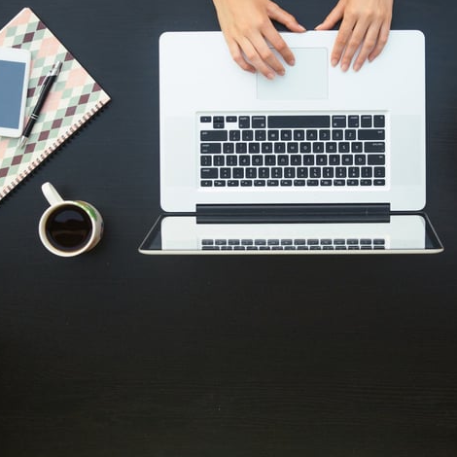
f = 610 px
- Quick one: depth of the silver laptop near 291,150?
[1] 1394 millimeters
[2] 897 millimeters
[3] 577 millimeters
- [2] 897 millimeters
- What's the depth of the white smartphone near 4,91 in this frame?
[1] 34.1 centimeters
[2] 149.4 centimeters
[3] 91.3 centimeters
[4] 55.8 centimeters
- [3] 91.3 centimeters
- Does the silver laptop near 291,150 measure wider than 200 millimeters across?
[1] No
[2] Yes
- [2] Yes
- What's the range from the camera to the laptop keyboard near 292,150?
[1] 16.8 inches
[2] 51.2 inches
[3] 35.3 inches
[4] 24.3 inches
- [3] 35.3 inches
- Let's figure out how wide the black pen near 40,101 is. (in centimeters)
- 1.0 centimeters
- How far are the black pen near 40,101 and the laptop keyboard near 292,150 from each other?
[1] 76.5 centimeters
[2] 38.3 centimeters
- [2] 38.3 centimeters
